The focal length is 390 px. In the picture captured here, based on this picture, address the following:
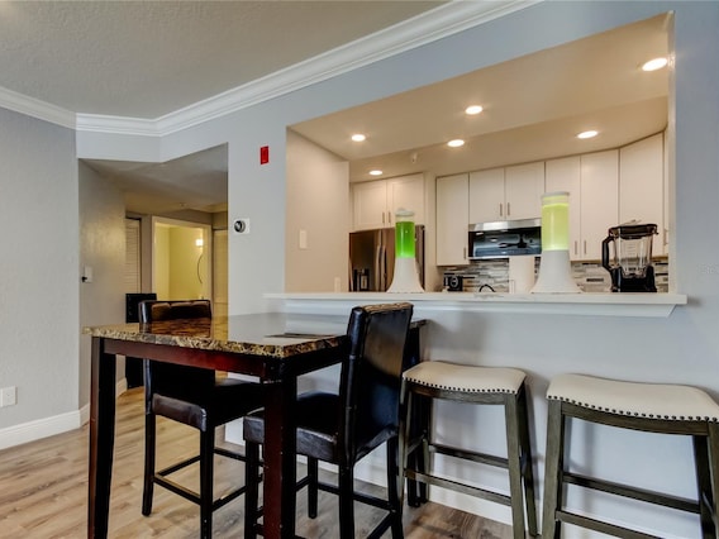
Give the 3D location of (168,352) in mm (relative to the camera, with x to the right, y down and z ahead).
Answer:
(-599, 260, 1193)

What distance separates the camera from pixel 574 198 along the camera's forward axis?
367 centimetres

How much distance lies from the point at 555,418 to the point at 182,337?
1.22 m

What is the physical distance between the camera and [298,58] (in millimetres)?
2214

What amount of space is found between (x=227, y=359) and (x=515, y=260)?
162 centimetres

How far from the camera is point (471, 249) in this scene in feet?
13.5

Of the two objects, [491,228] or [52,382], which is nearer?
[52,382]

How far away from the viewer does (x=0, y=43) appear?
1965 millimetres

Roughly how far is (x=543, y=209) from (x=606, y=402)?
0.82 m

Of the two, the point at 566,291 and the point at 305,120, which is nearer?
the point at 566,291

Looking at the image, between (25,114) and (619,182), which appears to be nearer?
(25,114)

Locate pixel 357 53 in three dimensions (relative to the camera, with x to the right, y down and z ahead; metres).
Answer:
(-0.01, -1.16, 2.10)

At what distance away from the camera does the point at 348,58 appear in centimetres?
213

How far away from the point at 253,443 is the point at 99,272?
280 centimetres

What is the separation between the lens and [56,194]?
2787mm

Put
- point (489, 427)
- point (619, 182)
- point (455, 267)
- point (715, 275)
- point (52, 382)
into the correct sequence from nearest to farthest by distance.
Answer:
1. point (715, 275)
2. point (489, 427)
3. point (52, 382)
4. point (619, 182)
5. point (455, 267)

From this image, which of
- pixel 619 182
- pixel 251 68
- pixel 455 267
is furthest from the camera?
pixel 455 267

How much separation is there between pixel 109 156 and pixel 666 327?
358 centimetres

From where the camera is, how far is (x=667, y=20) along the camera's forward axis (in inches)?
59.4

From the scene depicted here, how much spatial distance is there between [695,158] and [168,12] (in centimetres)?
226

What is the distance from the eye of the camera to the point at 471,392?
1470 mm

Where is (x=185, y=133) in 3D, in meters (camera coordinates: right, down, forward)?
(-1.33, -1.04, 2.91)

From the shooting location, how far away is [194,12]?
5.85 feet
